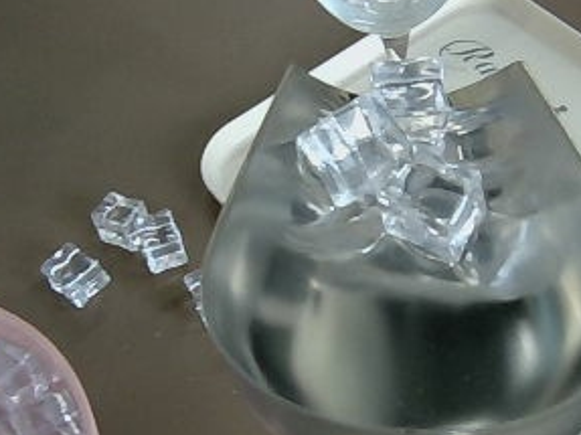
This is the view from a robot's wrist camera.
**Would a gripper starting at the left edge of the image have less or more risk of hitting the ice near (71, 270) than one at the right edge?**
More.

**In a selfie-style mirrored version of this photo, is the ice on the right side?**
Yes.

